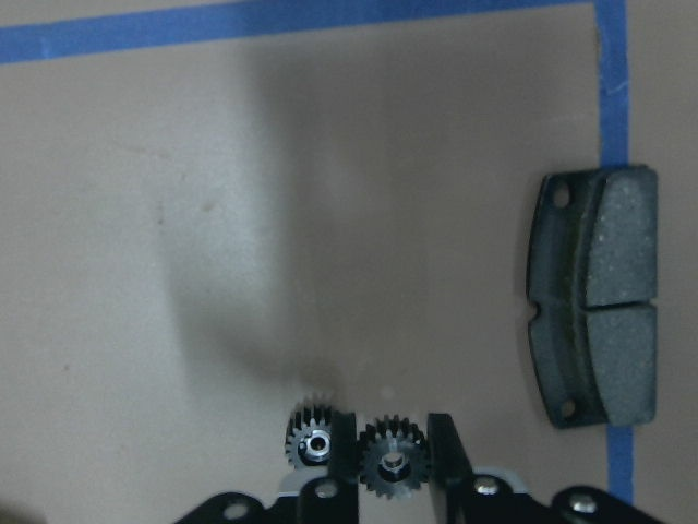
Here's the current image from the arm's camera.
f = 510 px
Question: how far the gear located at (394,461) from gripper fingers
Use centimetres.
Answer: 2.2

